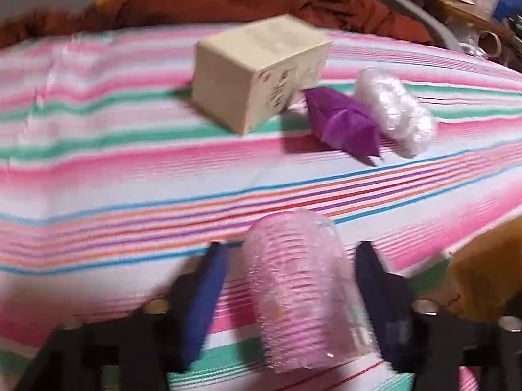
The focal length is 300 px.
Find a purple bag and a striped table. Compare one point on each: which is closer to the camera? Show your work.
Purple bag: pixel (345, 121), depth ≈ 18.4 cm
Striped table: pixel (95, 170), depth ≈ 15.1 cm
Comparison: 15.1 < 18.4
Closer to the camera: striped table
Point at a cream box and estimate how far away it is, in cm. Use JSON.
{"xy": [262, 72], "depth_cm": 16.8}
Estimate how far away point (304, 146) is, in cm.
20.1
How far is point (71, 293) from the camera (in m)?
0.104
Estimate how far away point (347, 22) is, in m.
0.523
